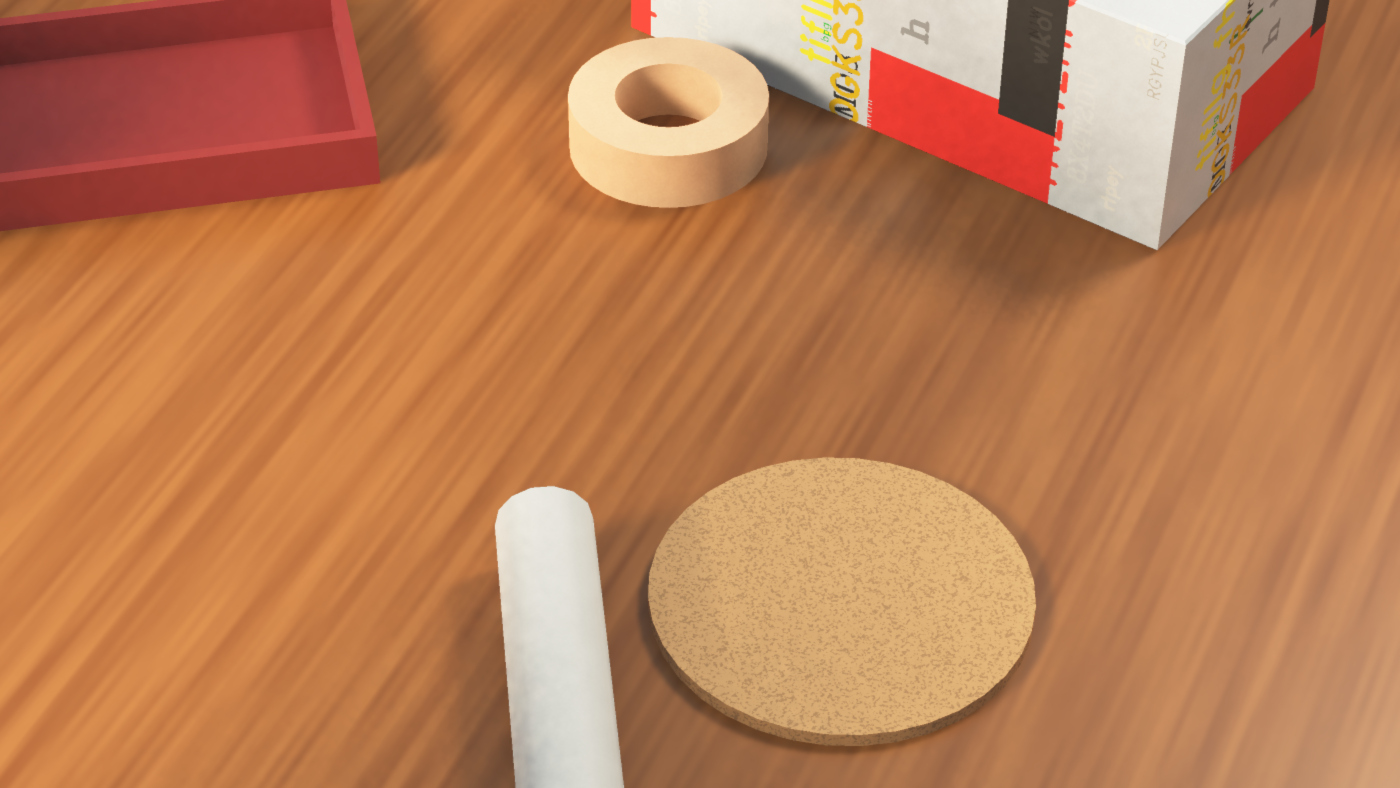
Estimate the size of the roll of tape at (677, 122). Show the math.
Real size: about 5.8 cm
Edge pixels: (569, 122), (767, 122)
Size in pixels = 767 - 569 = 198 px
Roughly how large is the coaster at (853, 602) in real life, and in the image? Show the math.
Real size: about 9.7 cm
Edge pixels: (648, 602), (1035, 602)
Size in pixels = 1035 - 648 = 387 px
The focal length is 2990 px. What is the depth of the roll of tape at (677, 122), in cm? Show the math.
Depth = focal length * real size / size in pixels = 2990 * 5.8 / 198 = 87.6 cm
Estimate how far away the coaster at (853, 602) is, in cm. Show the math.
Depth = focal length * real size / size in pixels = 2990 * 9.7 / 387 = 74.9 cm
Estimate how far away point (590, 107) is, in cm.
88.1
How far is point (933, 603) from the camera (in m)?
0.751
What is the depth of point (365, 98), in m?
0.887
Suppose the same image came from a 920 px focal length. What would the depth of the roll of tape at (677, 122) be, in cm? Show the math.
Depth = focal length * real size / size in pixels = 920 * 5.8 / 198 = 26.9 cm
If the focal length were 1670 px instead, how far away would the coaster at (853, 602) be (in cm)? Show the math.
Depth = focal length * real size / size in pixels = 1670 * 9.7 / 387 = 41.9 cm
